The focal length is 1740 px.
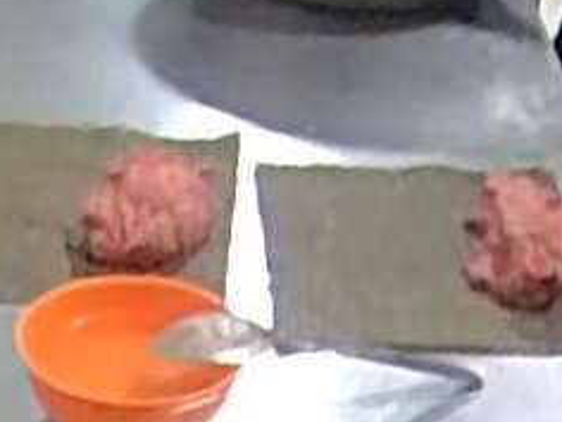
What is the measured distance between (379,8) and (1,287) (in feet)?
1.500

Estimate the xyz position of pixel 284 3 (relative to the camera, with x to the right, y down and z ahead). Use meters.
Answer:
(0.003, -0.149, 1.248)

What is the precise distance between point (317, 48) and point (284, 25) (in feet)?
0.100

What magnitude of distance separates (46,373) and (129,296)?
7.8 centimetres

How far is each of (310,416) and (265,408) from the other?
0.024 meters

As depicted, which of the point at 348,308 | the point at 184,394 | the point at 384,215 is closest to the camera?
the point at 184,394

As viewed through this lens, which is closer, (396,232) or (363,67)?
(396,232)

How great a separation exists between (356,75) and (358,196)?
187 mm

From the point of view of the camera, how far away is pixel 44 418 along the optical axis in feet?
2.663

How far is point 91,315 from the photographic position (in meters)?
0.821

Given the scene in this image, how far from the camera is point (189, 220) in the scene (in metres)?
0.954

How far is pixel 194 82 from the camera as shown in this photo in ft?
4.038

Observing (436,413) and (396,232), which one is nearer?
(436,413)

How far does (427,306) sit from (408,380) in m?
0.081

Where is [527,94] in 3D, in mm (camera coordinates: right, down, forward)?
(167, -79, 1178)

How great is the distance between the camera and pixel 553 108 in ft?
3.818

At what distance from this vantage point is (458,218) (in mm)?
1002

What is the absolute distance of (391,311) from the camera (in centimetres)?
91.8

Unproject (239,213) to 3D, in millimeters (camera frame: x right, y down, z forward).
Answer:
(-24, 1, 1005)

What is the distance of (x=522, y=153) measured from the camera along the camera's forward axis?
1.093m

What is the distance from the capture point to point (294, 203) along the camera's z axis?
1010 mm

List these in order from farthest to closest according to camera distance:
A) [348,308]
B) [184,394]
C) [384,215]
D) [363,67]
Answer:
[363,67], [384,215], [348,308], [184,394]
